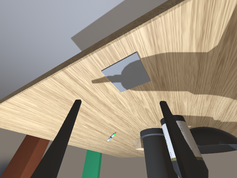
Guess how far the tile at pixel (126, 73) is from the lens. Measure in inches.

5 inches

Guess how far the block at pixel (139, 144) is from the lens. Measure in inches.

15 inches

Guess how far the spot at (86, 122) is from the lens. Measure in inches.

11 inches

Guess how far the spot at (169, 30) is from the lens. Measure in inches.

4 inches

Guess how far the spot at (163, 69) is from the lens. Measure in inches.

5 inches

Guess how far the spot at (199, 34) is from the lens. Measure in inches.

4 inches

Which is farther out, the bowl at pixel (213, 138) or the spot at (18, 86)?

the spot at (18, 86)

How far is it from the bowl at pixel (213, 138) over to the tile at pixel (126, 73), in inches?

11 inches

